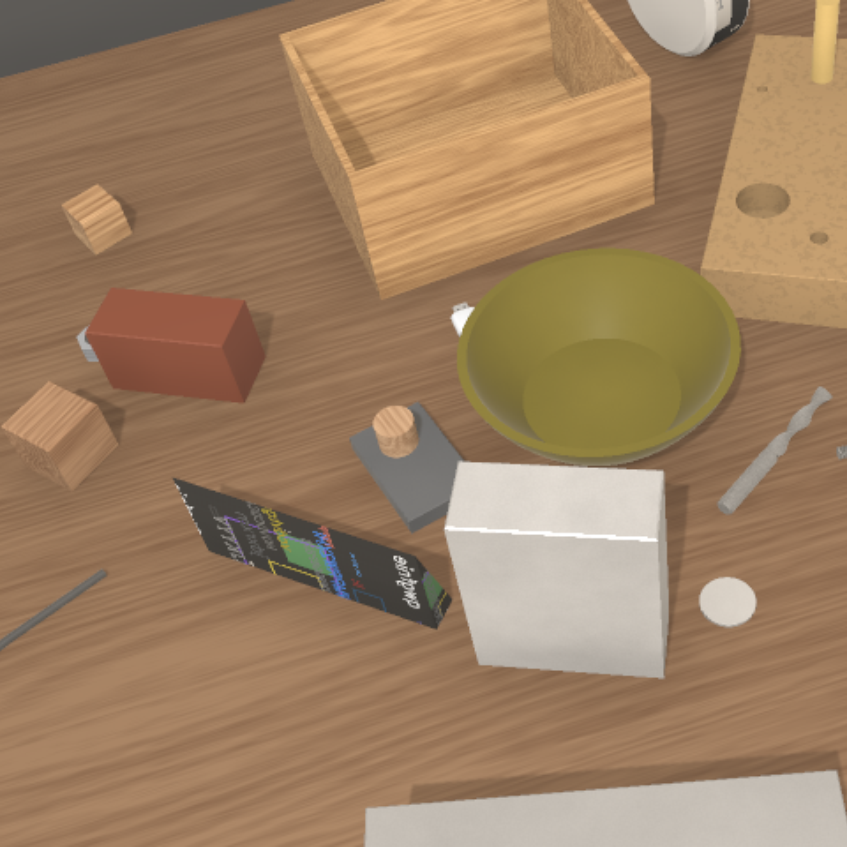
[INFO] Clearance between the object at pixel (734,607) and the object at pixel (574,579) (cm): 1.4
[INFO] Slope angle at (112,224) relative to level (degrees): 90
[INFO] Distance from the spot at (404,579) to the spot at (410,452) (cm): 9.3
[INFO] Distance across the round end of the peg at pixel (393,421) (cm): 2.0
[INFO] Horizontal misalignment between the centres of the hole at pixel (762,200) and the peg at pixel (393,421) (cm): 22.6
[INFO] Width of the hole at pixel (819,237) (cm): 0.9
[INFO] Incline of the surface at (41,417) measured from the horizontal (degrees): 0
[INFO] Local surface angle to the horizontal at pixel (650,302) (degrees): 56
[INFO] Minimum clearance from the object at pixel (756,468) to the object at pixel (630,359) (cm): 3.1
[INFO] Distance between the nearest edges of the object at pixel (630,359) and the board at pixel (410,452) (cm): 2.4
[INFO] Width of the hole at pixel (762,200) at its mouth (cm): 2.8
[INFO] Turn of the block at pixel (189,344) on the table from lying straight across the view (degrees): 16
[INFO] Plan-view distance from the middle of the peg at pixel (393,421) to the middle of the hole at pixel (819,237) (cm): 23.2
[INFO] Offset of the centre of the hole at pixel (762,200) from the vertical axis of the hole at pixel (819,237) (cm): 4.0
